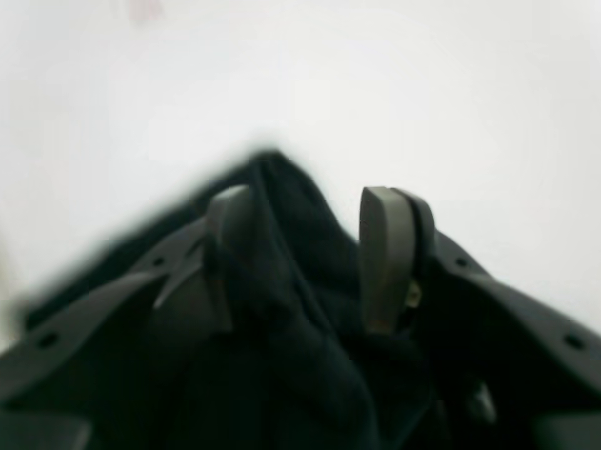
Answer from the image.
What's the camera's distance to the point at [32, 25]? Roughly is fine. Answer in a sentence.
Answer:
Its depth is about 0.22 m.
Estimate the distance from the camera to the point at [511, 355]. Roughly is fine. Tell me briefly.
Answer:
Roughly 0.06 m.
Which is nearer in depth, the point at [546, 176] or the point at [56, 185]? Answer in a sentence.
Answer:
The point at [546, 176] is in front.
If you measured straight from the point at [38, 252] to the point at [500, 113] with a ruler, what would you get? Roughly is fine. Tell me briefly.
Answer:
~0.30 m
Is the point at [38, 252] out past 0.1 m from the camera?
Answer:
Yes
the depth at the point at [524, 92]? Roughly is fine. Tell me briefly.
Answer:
0.15 m from the camera.
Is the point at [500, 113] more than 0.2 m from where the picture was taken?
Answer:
No
